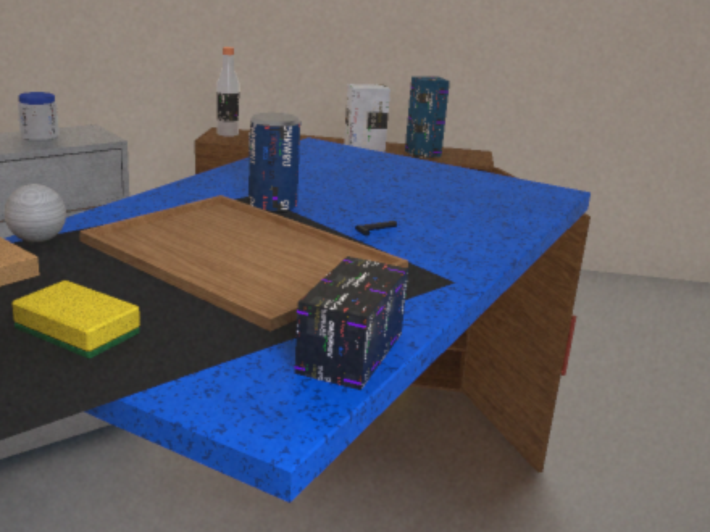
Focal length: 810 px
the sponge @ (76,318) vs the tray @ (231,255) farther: the tray
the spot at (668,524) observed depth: 184cm
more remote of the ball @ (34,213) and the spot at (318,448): the ball @ (34,213)
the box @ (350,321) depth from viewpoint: 65cm
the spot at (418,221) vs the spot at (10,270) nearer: the spot at (10,270)
